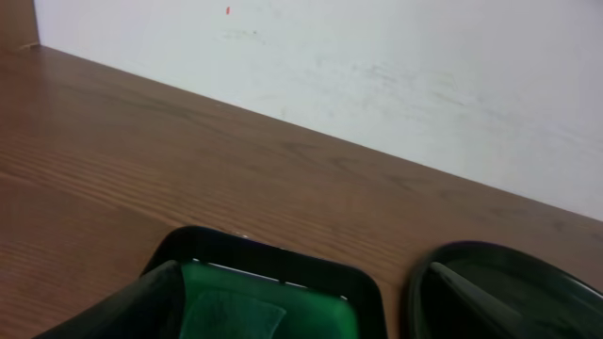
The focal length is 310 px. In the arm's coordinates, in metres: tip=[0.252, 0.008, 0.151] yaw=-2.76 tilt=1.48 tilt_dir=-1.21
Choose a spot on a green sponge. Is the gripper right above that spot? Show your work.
Green sponge: pixel (227, 315)
Going straight down, the gripper lands: below the picture
Gap right in the picture ≈ -0.015 m
Gap up in the picture ≈ 0.072 m
Picture right, in the arm's axes = (cos(yaw), sin(yaw)) = (cos(-2.76), sin(-2.76)) = (-0.928, -0.372)
Picture up, in the arm's axes = (-sin(yaw), cos(yaw)) = (0.372, -0.928)
Move = gap right × picture right + gap up × picture up = -0.015 × (-0.928, -0.372) + 0.072 × (0.372, -0.928) = (0.041, -0.061) m
Target = tip + move = (0.252, 0.008) + (0.041, -0.061) = (0.293, -0.053) m
Length of the move = √(0.041² + (-0.061)²) = 0.073 m
Lined up (within 0.02 m)? 0.073 ≥ 0.02, so no
